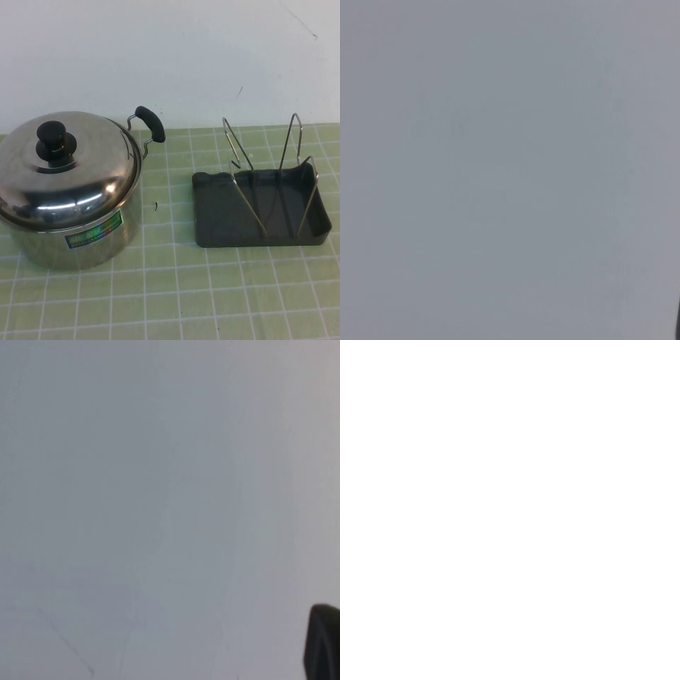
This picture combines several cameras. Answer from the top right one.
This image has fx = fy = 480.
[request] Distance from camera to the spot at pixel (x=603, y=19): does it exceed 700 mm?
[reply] Nope
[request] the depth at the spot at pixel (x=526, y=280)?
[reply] 453 mm
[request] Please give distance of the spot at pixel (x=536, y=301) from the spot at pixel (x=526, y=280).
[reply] 22 mm
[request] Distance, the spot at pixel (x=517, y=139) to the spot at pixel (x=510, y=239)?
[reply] 93 mm
